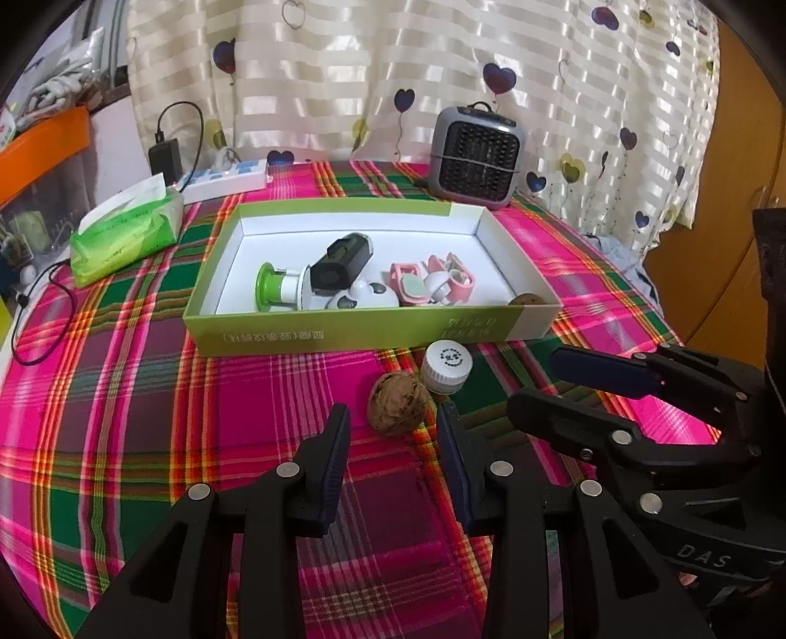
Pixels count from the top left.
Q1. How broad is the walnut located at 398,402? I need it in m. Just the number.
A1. 0.032

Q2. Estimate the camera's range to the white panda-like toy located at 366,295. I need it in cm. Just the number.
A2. 18.5

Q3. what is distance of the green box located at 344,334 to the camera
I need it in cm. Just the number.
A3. 16.8

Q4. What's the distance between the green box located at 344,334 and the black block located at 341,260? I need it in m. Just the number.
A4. 0.053

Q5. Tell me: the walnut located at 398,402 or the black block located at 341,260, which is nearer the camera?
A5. walnut

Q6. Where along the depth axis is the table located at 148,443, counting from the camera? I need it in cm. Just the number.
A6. 11.8

